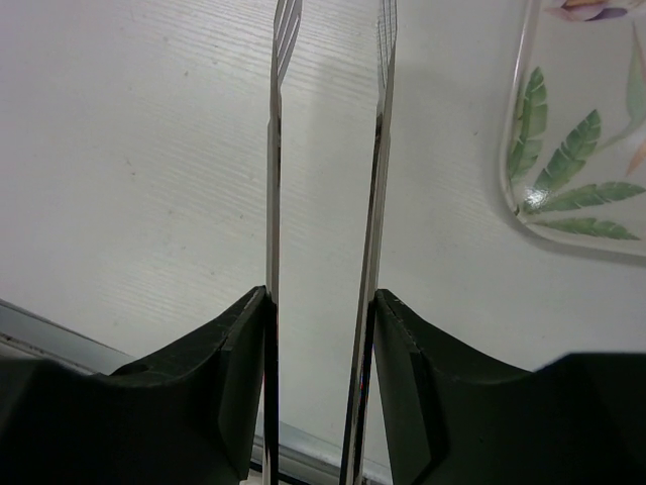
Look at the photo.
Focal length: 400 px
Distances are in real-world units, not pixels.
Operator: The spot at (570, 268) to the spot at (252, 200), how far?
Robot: 19.7 cm.
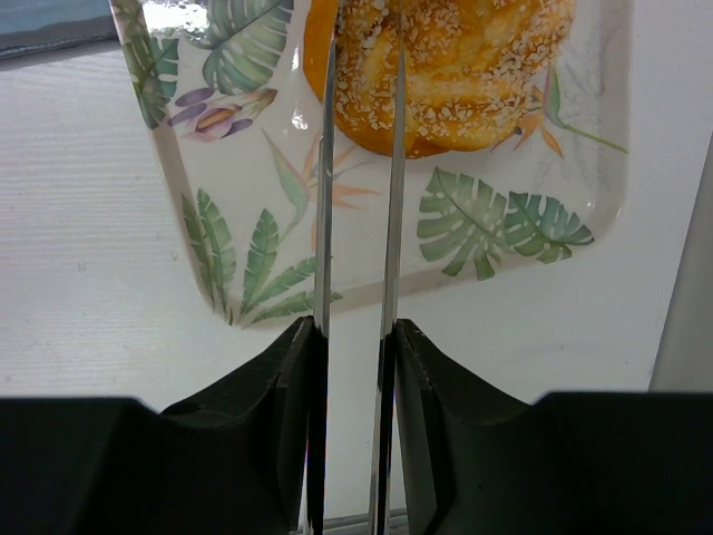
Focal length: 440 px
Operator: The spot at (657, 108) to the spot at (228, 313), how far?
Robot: 34.2 cm.
